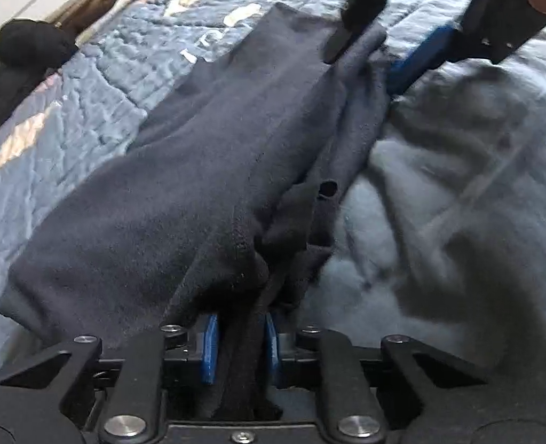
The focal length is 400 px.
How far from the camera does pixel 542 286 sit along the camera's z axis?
126mm

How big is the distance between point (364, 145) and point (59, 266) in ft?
0.609

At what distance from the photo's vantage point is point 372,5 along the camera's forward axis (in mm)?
166

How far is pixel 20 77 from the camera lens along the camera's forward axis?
1134 millimetres

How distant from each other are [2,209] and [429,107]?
557mm

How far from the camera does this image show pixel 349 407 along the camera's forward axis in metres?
0.067

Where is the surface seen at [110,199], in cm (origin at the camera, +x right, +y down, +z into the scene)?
(-10.0, -1.4, 23.1)

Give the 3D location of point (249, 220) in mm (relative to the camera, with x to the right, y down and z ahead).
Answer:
(-9, 0, 153)

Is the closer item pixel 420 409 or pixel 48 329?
pixel 420 409

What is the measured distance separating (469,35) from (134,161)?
0.214 meters

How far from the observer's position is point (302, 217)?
16.0 cm

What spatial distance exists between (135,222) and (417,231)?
5.56 inches

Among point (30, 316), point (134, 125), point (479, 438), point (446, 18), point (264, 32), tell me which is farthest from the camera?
point (134, 125)

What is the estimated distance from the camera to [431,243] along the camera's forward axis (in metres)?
0.164

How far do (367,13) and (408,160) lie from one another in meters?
0.077

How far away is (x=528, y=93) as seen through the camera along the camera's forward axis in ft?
0.583

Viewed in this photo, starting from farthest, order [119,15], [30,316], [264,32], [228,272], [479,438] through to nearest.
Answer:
[119,15]
[264,32]
[30,316]
[228,272]
[479,438]

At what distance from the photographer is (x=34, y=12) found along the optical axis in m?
1.307

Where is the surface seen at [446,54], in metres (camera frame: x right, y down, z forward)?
(0.095, -0.089, 0.187)

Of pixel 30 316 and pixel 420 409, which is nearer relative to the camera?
pixel 420 409

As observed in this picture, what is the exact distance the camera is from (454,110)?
7.78 inches

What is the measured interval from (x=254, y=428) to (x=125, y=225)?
16.5 centimetres

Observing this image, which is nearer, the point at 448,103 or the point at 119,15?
the point at 448,103
